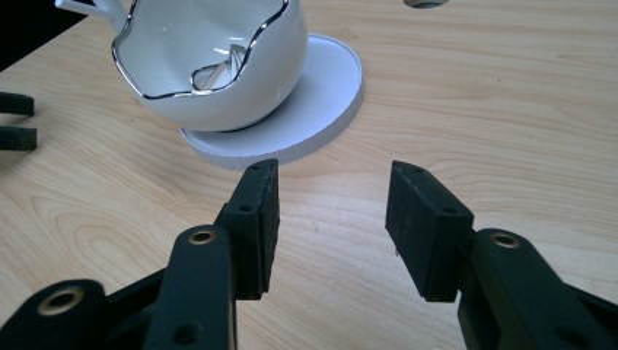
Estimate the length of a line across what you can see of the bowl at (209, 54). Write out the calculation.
True size ≈ 12.6 cm
Opposite edges: (115, 65), (302, 65)
Size in pixels = 302 − 115 = 187 px
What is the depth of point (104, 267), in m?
0.217
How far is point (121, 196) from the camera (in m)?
0.255
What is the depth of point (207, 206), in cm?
23.0
